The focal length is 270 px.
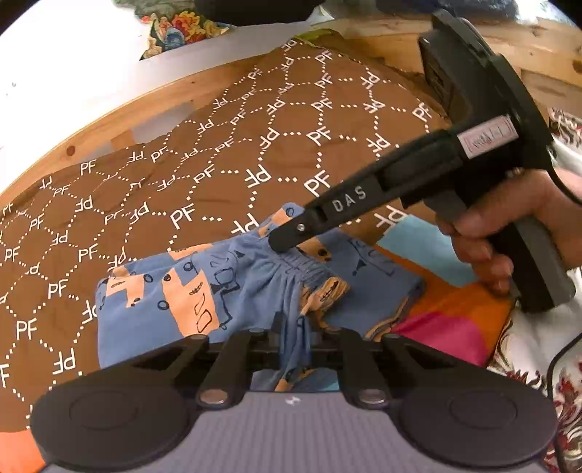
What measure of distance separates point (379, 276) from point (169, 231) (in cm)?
23.1

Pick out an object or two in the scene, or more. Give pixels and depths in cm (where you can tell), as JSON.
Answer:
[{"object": "brown lettered bedspread", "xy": [218, 153], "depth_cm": 35.4}, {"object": "blue-and-orange pants", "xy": [204, 291]}]

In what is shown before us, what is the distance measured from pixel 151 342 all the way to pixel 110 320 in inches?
1.67

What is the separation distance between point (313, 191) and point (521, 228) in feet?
0.742

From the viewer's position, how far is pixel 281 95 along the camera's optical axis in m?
0.387

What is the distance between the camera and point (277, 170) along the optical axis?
12.52 inches

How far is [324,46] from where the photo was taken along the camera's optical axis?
411mm

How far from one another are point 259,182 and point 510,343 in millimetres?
293

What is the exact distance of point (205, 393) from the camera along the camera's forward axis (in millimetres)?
60

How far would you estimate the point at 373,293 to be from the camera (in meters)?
0.161

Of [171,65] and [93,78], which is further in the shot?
[171,65]

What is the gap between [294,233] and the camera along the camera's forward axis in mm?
147

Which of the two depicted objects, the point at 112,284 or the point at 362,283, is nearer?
the point at 362,283

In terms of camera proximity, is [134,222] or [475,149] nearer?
[475,149]

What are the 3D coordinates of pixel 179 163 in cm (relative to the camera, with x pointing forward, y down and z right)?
(38.2, -13.8, -17.9)

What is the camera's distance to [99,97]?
0.387 meters

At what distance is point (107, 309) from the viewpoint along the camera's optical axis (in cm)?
16.7

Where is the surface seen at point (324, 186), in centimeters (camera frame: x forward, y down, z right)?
(30.4, -7.5, 3.5)
